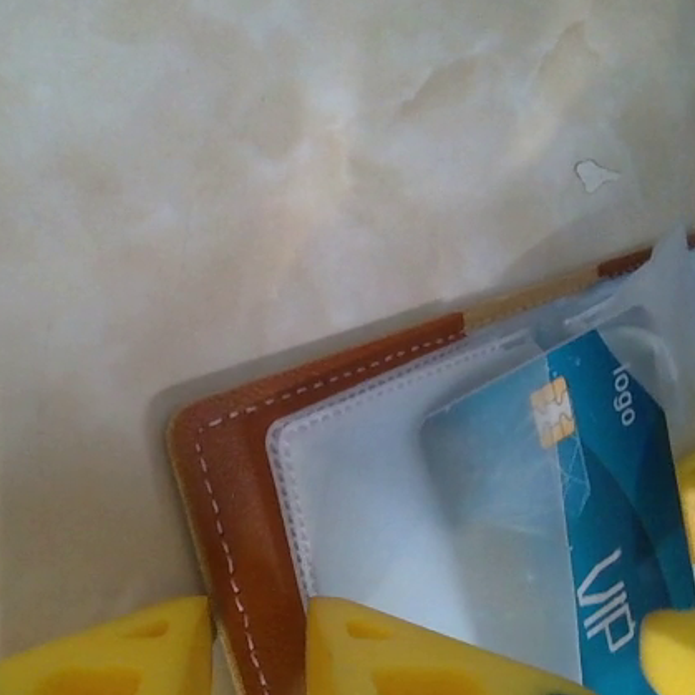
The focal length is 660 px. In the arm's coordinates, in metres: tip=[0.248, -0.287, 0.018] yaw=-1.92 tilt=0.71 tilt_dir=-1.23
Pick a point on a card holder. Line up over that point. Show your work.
Card holder: at (231, 534)
Going straight down, the gripper lands at: (258, 628)
Error right in the image ≈ -0.004 m
Error up in the image ≈ 0.014 m
Image right, in the arm's axes = (cos(yaw), sin(yaw)) = (cos(-1.92), sin(-1.92)) = (-0.342, -0.940)
Image up, in the arm's axes = (-sin(yaw), cos(yaw)) = (0.940, -0.342)
Move = error right * image right + error up * image up = -0.004 * (-0.342, -0.940) + 0.014 * (0.940, -0.342) = (0.015, -0.001) m
New position = tip + move = (0.248, -0.287) + (0.015, -0.001) = (0.263, -0.288) m
Length of the move = sqrt(0.015^2 + (-0.001)^2) = 0.015 m
Lined up already (within 0.02 m)? 0.015 < 0.02, so yes
